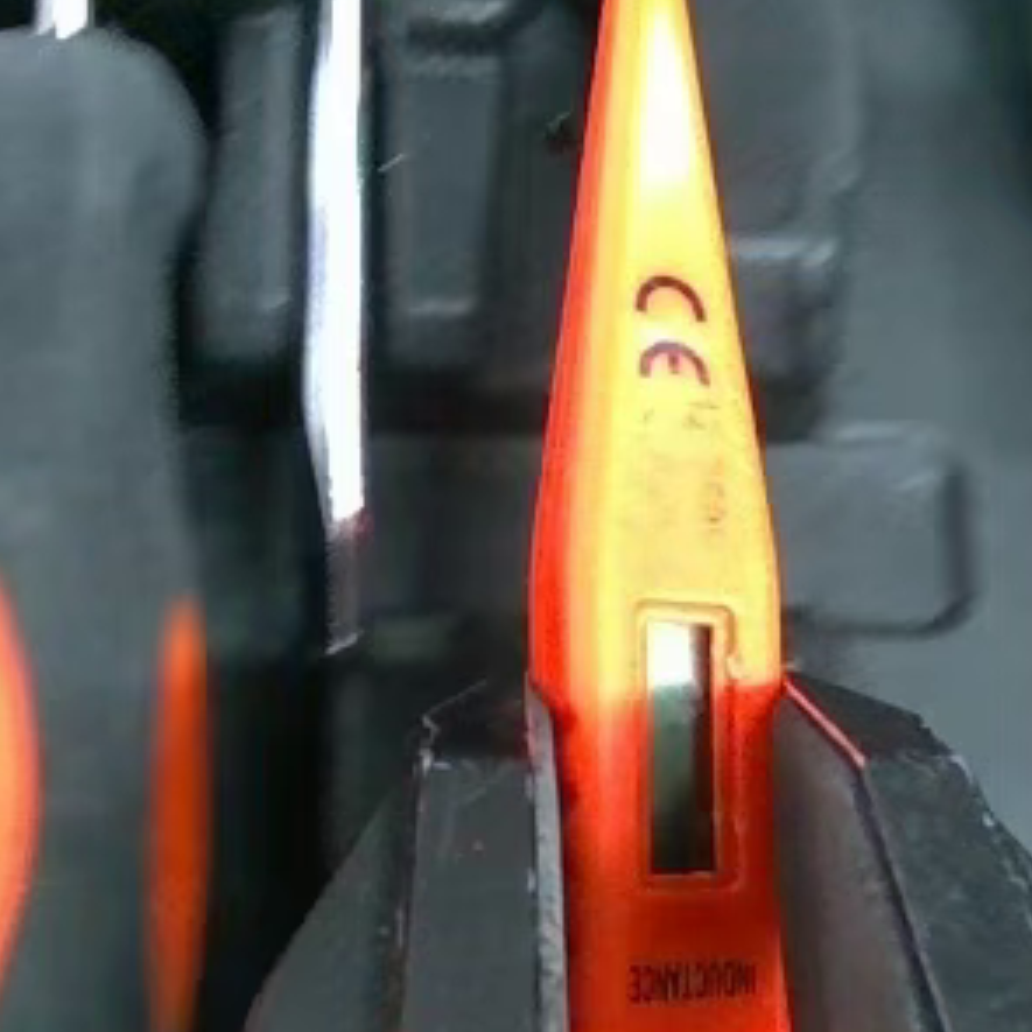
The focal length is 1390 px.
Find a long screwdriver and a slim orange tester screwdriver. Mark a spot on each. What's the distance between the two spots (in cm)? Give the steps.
Long screwdriver: at (19, 774), depth ≈ 8.7 cm
Slim orange tester screwdriver: at (655, 641), depth ≈ 9.0 cm
Difference in the image plane ≈ 4.1 cm
Depth difference = 9.0 − 8.7 = 0.3 cm
Distance = √(difference in the image plane² + depth difference²) = √(4.1² + 0.3²) = 4.1 cm
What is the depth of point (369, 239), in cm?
11.1
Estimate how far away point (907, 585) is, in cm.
12.0
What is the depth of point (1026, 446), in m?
0.127
